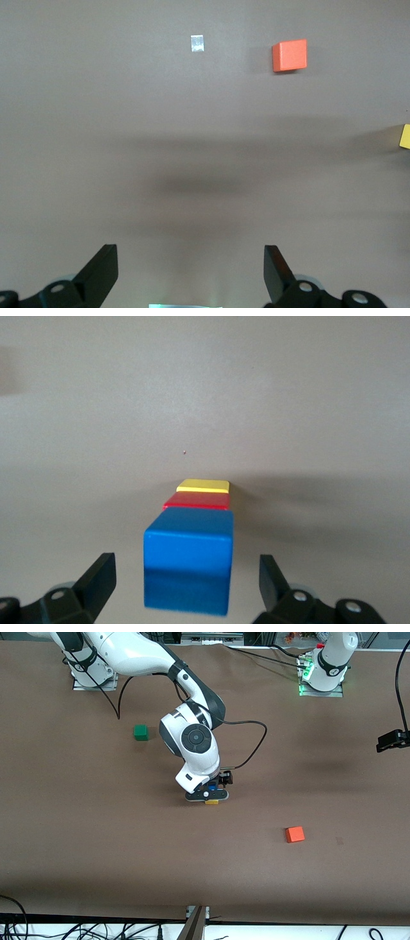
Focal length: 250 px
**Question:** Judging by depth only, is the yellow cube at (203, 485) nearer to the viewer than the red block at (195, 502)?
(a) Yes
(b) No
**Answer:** b

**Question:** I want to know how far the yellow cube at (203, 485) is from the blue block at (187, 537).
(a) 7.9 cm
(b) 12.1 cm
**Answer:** b

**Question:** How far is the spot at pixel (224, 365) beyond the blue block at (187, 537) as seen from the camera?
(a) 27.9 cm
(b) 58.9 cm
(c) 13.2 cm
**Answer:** c

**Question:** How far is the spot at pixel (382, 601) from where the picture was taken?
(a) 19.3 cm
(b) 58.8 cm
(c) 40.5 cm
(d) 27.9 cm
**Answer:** d

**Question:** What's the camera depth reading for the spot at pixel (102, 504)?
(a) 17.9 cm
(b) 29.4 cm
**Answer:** b

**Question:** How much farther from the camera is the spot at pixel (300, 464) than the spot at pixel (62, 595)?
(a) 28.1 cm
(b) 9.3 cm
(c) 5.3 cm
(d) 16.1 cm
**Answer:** d

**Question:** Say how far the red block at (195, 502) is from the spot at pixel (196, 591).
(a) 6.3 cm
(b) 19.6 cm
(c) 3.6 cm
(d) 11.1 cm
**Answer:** a

